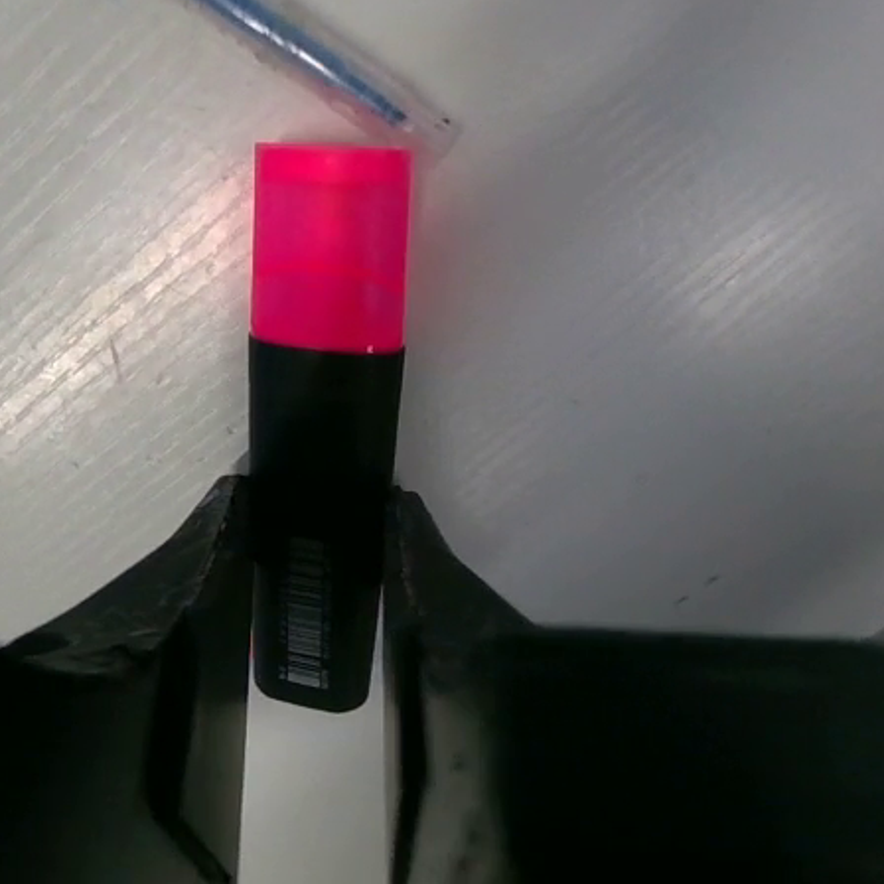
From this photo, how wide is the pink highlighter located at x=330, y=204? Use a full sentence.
Edge to edge, the pink highlighter located at x=330, y=204 spans 2.5 cm.
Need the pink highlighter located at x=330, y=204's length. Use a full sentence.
The actual length of the pink highlighter located at x=330, y=204 is close to 10.0 cm.
